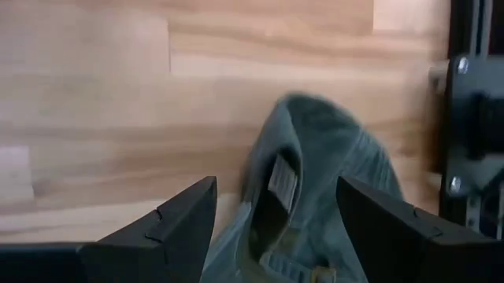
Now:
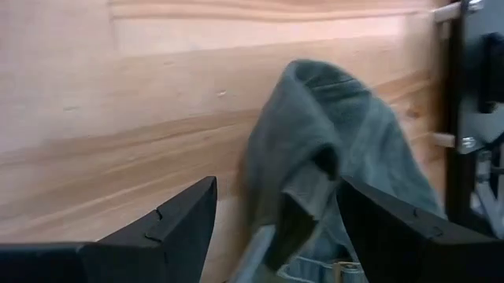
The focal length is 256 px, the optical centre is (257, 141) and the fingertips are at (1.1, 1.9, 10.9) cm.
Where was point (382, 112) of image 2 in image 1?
[368, 143]
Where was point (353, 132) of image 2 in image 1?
[341, 157]
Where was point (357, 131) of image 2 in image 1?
[343, 157]
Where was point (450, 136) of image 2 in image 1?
[440, 176]
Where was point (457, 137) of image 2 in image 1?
[445, 179]
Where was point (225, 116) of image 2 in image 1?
[235, 127]
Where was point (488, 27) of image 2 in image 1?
[477, 83]
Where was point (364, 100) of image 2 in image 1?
[352, 131]
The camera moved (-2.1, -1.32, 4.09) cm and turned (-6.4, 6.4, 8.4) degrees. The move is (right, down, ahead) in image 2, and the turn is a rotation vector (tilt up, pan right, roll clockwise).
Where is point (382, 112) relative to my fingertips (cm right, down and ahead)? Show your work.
In image 1: (368, 143)
Lens distortion: small
Corrected for the turn = (368, 143) rotated by (6.4, -6.4, -8.4) degrees = (333, 101)
Disparity in x = 333 - 382 = -49 px
Pixels from centre = 333 - 257 = 76 px
Depth = (focal length × move right - pixels from centre × move ahead) / disparity = (256 × (-2.1) - 76 × 4.09) / (-49) = (-537.6 - 310.84) / (-49) = -848.44 / (-49) = 17.3 cm
Right of the camera = (x - centre x) × depth / focal length = (382 - 257) × 17.3 / 256 = 8.4 cm
Down from the camera = (y - centre y) × depth / focal length = (112 - 141) × 17.3 / 256 = -2.0 cm
From the fingertips = (right, down, depth) - fingertips = (8.4, -2.0, 17.3) - (1.1, 1.9, 10.9) = (7.3, -3.9, 6.4) cm
Between the fingers? no
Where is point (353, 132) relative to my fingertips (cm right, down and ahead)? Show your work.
In image 1: (341, 157)
Lens distortion: small
Corrected for the turn = (341, 157) rotated by (6.4, -6.4, -8.4) degrees = (310, 118)
Disparity in x = 310 - 353 = -43 px
Pixels from centre = 310 - 257 = 53 px
Depth = (focal length × move right - pixels from centre × move ahead) / disparity = (256 × (-2.1) - 53 × 4.09) / (-43) = (-537.6 - 216.77) / (-43) = -754.37 / (-43) = 17.5 cm
Right of the camera = (x - centre x) × depth / focal length = (353 - 257) × 17.5 / 256 = 6.6 cm
Down from the camera = (y - centre y) × depth / focal length = (132 - 141) × 17.5 / 256 = -0.6 cm
From the fingertips = (right, down, depth) - fingertips = (6.6, -0.6, 17.5) - (1.1, 1.9, 10.9) = (5.5, -2.5, 6.6) cm
Between the fingers? no
